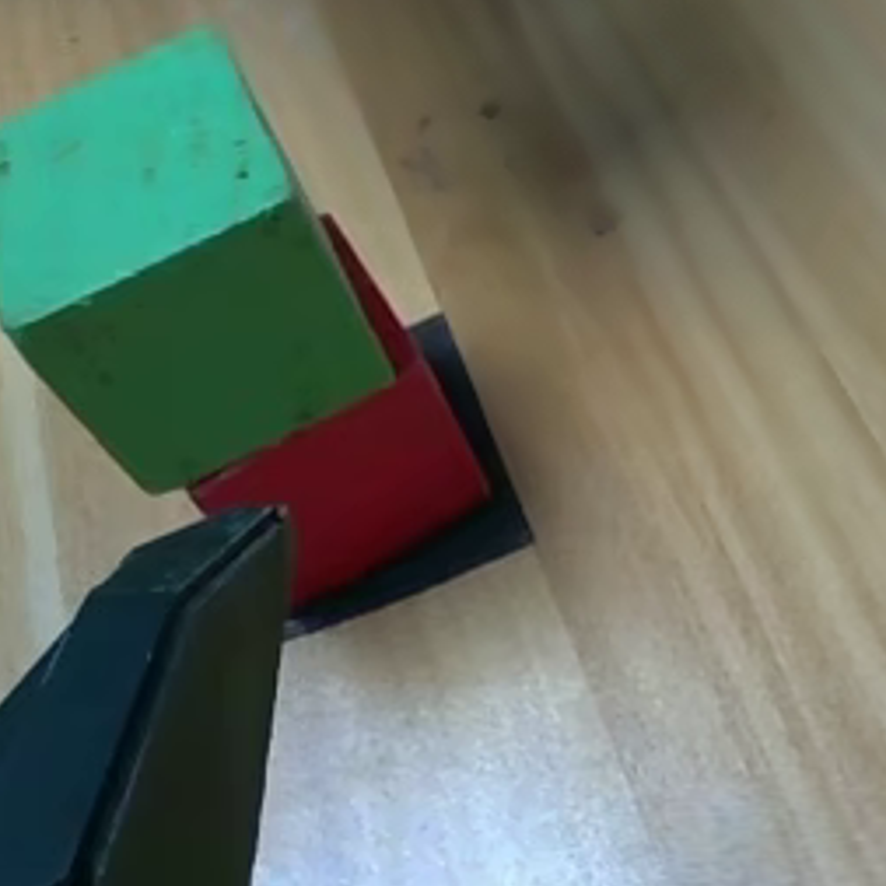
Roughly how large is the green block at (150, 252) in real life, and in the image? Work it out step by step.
Real span ≈ 5.6 cm
Opposite edges: (70, 92), (249, 449)
Span in the image = √((249 - 70)² + (449 - 92)²) = 399 px
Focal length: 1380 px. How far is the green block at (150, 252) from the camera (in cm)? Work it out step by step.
Distance from the camera = focal length · real span / span in the image = 1380 · 5.6 / 399 = 19.4 cm
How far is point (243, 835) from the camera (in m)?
0.110
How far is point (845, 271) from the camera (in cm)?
24.7
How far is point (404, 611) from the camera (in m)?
0.231
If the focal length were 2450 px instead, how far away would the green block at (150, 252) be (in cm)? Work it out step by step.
Distance from the camera = focal length · real span / span in the image = 2450 · 5.6 / 399 = 34.4 cm
